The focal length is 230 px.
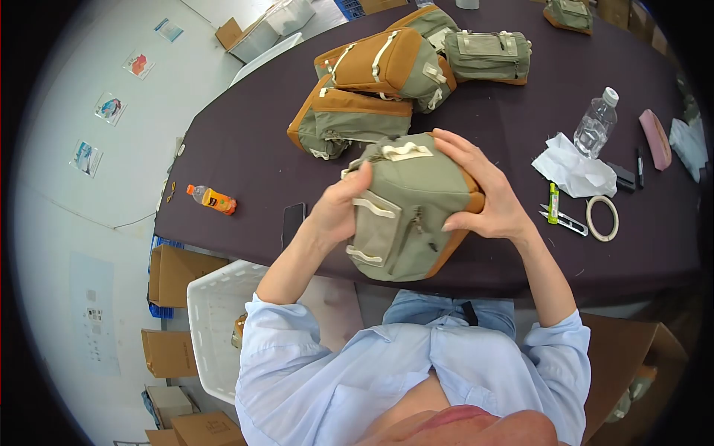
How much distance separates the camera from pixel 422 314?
52.0cm

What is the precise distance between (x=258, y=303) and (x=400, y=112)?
428mm

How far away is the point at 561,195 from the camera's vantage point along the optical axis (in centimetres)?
32.1

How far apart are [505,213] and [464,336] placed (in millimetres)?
172

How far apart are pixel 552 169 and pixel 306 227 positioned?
0.471 m

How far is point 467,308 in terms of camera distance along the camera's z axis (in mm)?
491

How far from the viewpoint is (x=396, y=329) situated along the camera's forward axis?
0.299 meters

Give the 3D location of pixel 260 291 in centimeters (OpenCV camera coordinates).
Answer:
(-17.7, 11.7, 34.2)

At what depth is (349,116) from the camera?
41.6 centimetres

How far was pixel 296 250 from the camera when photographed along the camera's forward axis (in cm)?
30.9

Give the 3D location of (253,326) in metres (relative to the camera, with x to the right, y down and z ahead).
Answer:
(-0.168, 0.156, 0.283)

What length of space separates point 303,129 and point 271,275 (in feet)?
1.190

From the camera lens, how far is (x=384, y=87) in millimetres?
326

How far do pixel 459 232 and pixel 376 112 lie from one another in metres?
0.275

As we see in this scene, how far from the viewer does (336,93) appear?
40.0 centimetres

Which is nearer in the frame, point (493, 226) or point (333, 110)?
point (493, 226)

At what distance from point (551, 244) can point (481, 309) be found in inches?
10.09

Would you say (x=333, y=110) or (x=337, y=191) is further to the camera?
(x=333, y=110)

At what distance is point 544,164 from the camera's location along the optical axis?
0.353 metres

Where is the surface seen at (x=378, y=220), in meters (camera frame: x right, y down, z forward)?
(0.014, -0.001, 0.274)
